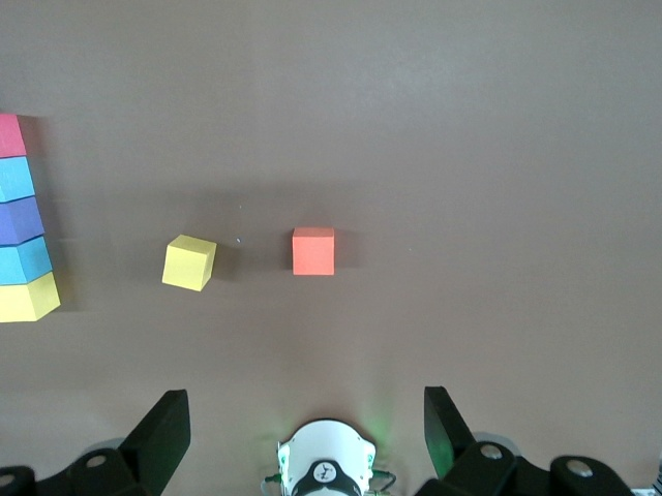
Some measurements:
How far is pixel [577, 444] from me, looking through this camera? 79.1 centimetres
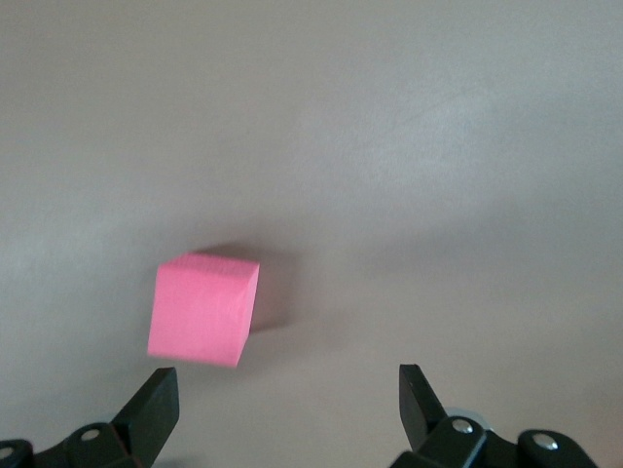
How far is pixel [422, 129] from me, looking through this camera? 29.4 centimetres
